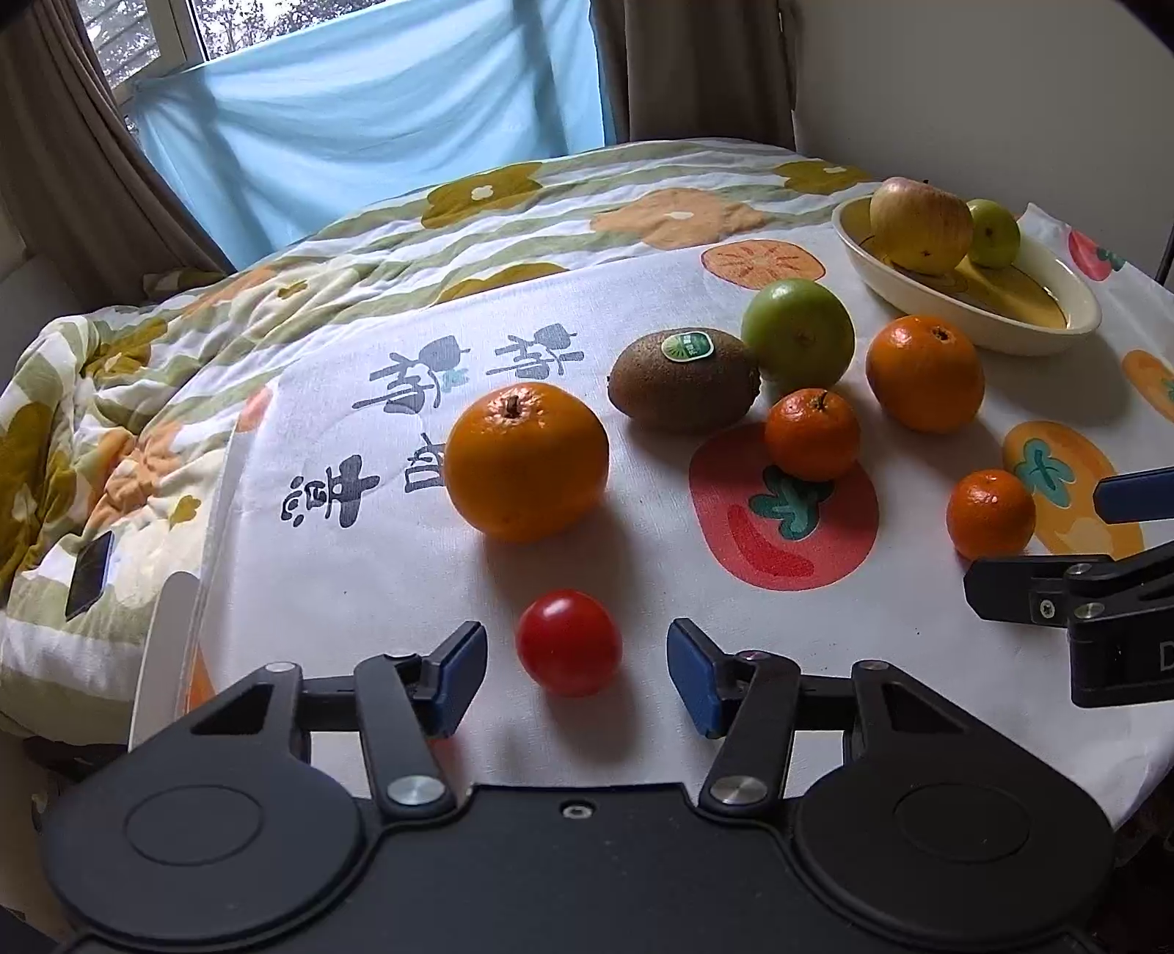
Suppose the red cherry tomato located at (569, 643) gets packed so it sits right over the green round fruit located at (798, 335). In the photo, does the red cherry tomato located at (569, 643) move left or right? right
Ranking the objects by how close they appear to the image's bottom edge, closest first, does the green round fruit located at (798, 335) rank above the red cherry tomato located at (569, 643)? no
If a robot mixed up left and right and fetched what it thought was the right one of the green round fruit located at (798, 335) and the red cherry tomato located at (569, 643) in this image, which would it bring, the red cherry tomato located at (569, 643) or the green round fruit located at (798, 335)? the red cherry tomato
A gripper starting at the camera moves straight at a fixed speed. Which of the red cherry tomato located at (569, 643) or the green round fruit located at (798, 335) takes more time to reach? the green round fruit
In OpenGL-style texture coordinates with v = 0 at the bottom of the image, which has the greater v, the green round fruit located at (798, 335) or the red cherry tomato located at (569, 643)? the green round fruit
